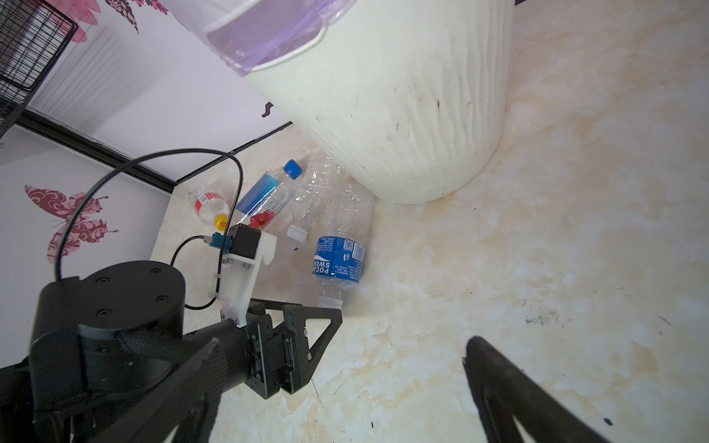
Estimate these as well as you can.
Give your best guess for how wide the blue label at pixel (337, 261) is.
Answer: 6.1 centimeters, roughly.
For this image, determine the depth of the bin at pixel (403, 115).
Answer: About 19.6 centimeters from the camera.
